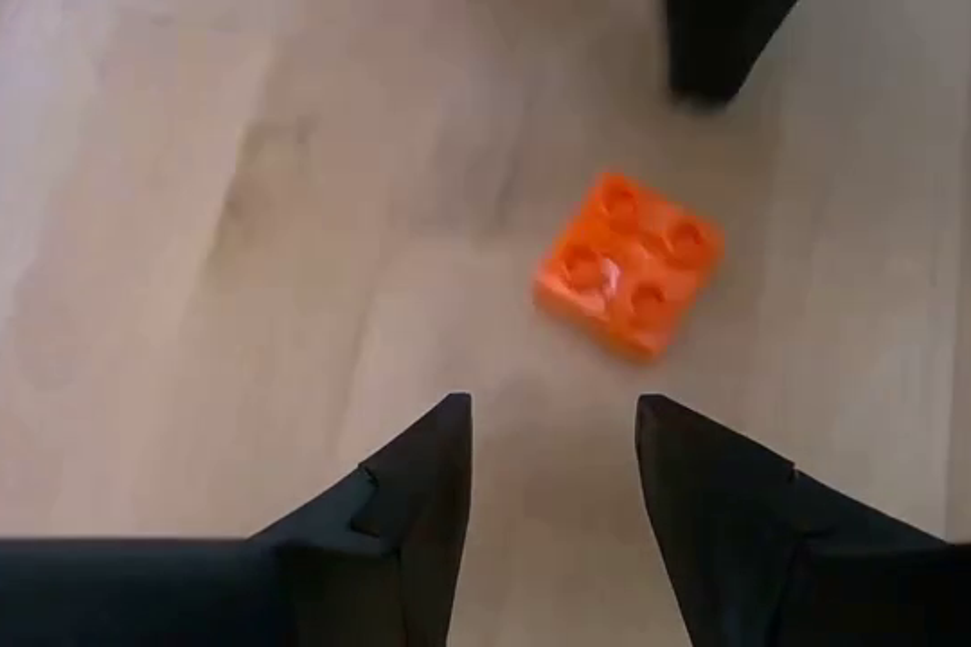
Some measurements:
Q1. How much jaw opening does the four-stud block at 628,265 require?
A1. It's about 0.033 metres across.

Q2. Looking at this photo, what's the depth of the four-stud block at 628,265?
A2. 0.132 metres or so.

